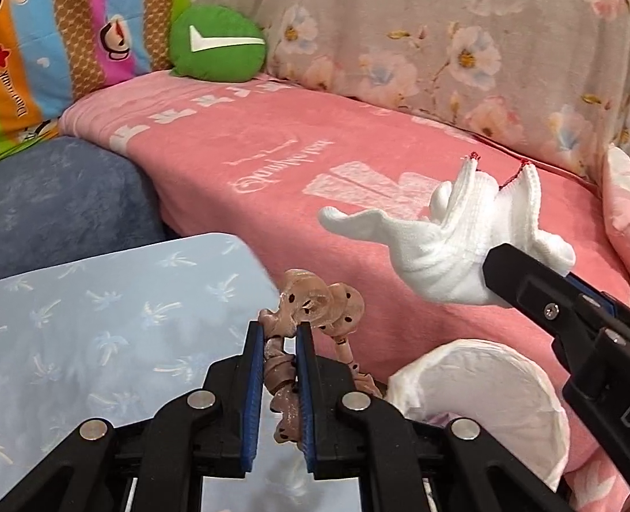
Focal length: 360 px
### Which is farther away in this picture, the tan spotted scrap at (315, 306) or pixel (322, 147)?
Pixel (322, 147), it's more distant.

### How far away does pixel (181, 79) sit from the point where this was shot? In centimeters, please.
Estimated at 103.5cm.

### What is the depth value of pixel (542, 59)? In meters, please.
The depth is 0.677m.

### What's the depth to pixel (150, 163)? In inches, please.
26.5in.

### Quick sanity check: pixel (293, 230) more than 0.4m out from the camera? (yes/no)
yes

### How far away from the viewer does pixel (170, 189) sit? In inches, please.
Approximately 26.1in.

